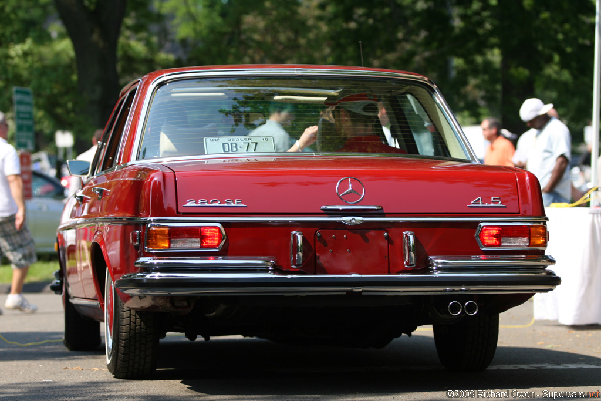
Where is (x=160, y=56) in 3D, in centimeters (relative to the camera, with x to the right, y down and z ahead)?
(-368, -379, 4747)

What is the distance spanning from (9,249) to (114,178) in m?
9.34

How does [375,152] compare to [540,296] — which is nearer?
[375,152]

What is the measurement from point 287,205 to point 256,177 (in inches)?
8.1

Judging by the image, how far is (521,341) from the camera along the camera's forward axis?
48.0ft

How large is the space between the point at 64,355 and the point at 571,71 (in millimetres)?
27703

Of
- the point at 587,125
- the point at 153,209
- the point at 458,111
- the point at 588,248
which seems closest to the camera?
the point at 153,209

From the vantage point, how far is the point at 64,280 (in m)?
13.8

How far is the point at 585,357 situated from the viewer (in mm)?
12664

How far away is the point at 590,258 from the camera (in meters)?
15.4

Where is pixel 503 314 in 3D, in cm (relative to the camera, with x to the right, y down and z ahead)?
(211, 119, 1880)

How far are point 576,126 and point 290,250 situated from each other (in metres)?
43.8

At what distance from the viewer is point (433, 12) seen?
134 feet

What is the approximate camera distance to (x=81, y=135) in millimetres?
35156

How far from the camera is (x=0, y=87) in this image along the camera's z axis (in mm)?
40187

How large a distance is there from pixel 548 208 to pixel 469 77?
2817cm

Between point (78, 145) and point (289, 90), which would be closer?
point (289, 90)

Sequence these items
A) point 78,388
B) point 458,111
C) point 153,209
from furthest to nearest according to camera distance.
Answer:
1. point 458,111
2. point 78,388
3. point 153,209

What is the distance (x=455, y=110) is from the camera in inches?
1722

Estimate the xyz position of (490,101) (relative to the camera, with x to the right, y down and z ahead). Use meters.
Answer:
(4.99, -2.58, 47.31)

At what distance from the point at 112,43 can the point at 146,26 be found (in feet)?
42.8

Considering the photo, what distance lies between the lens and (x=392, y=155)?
33.4 ft

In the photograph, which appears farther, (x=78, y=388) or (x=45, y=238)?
(x=45, y=238)
